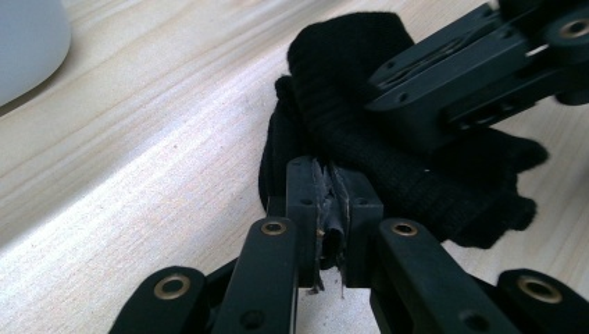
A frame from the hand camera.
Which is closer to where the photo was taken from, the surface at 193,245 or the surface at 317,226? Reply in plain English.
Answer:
Of the surface at 193,245 and the surface at 317,226, the one in front from the camera's view is the surface at 317,226.
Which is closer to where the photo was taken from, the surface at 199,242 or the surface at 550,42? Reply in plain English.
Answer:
Of the surface at 199,242 and the surface at 550,42, the one in front from the camera's view is the surface at 550,42.
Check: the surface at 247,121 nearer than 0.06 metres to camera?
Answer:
no
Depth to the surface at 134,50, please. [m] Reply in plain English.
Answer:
The depth of the surface at 134,50 is 0.130 metres.
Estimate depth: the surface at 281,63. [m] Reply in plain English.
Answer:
From where the picture was taken, the surface at 281,63 is about 0.143 metres away.
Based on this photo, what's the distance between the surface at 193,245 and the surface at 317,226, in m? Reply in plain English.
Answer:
Going straight from the surface at 193,245 to the surface at 317,226 covers 0.058 metres.
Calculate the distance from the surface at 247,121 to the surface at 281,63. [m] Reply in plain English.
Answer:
The straight-line distance between the surface at 247,121 and the surface at 281,63 is 0.036 metres.
